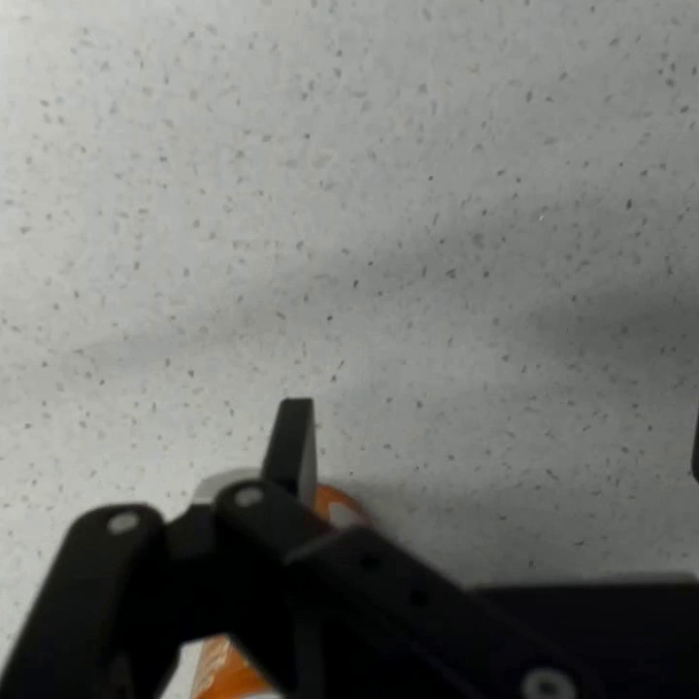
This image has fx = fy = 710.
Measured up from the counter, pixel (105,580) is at 16.1cm.
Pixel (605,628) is 17.2cm above the counter.
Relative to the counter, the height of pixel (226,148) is 0.0cm.
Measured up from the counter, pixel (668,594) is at 16.7cm.
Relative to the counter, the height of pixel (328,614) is 16.7cm.
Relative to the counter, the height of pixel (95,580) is 16.1cm.
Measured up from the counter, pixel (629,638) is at 17.4cm.
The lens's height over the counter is 24.1cm.
